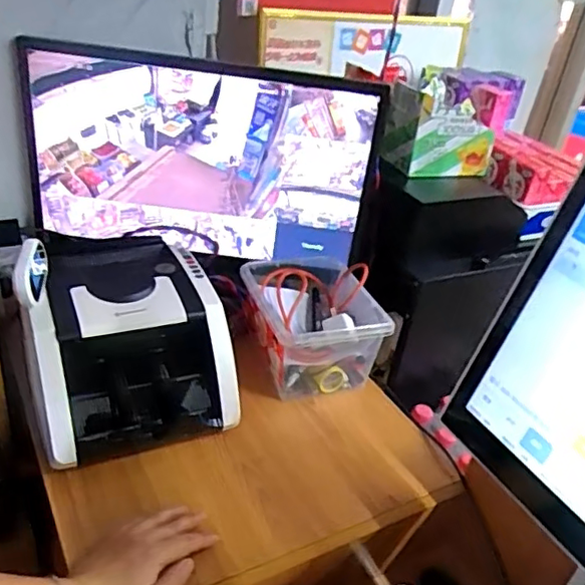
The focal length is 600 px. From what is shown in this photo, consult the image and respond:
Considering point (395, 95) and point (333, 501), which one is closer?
point (333, 501)

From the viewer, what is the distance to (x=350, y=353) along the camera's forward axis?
82.7cm

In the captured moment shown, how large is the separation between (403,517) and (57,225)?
668 mm

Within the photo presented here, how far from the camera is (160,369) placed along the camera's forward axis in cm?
71.4

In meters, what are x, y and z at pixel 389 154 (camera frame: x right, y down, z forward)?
(0.167, -0.237, 1.040)

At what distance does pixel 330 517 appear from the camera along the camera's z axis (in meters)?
0.666

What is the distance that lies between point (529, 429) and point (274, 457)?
1.234 feet

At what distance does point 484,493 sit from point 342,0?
0.955 metres

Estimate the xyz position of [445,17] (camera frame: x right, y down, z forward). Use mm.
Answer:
(337, -608, 1353)

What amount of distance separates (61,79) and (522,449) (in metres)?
0.753

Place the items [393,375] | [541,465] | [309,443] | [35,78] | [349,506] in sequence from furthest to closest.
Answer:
[393,375]
[35,78]
[309,443]
[349,506]
[541,465]

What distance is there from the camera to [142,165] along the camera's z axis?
892mm

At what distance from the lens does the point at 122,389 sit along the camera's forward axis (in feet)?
2.328

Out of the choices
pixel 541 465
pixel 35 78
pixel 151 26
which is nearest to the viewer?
pixel 541 465

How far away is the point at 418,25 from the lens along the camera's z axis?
4.280ft

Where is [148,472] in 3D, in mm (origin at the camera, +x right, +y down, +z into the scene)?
(-166, 207, 686)

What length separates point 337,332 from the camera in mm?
756

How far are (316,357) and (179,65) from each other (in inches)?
17.79

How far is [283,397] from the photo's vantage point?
82.1 centimetres

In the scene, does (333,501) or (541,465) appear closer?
(541,465)

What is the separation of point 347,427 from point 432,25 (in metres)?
0.954

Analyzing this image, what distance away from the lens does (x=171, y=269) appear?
2.567 ft

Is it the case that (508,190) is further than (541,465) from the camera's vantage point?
Yes
